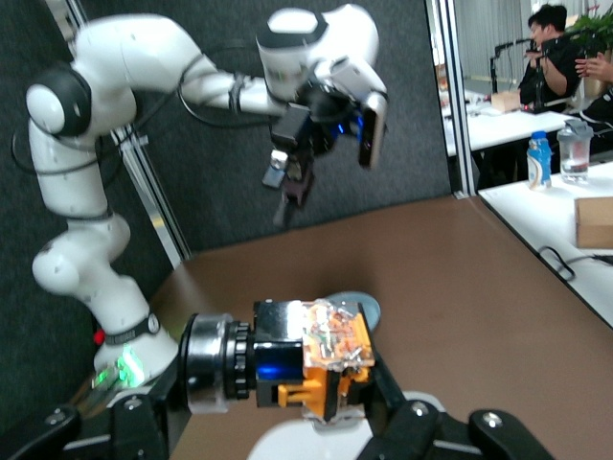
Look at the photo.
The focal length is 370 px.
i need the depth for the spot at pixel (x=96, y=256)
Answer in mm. 772 mm
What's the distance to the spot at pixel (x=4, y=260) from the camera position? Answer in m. 0.863 m
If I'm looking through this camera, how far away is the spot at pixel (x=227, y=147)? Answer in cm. 144.7 cm
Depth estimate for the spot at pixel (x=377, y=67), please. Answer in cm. 130.8 cm
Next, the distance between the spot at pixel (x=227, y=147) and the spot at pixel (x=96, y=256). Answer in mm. 786 mm
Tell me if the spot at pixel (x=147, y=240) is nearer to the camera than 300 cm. yes
